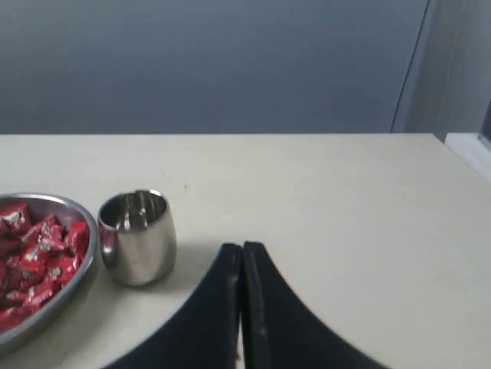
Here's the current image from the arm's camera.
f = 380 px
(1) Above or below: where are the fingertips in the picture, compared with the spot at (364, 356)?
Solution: above
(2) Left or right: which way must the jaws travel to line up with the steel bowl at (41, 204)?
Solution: left
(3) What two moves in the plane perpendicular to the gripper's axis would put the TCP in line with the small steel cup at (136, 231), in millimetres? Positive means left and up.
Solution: 94, -101
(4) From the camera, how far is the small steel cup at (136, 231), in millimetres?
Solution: 344
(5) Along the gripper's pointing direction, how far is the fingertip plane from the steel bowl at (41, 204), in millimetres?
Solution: 316
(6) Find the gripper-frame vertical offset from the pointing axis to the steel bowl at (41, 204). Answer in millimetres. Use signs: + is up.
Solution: -128
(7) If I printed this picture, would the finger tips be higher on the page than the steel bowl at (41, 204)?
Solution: no
